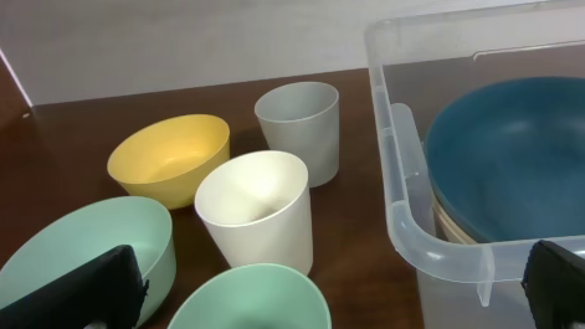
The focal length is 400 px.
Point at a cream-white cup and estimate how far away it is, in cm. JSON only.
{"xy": [252, 195], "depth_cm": 31.1}
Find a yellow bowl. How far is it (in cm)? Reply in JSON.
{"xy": [160, 163], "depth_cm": 44.6}
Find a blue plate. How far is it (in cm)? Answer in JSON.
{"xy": [569, 157], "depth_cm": 32.8}
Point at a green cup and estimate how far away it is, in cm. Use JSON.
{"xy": [257, 307], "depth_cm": 21.6}
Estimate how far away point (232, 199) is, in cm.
29.9
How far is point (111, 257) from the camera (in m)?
0.085
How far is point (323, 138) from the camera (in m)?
0.358
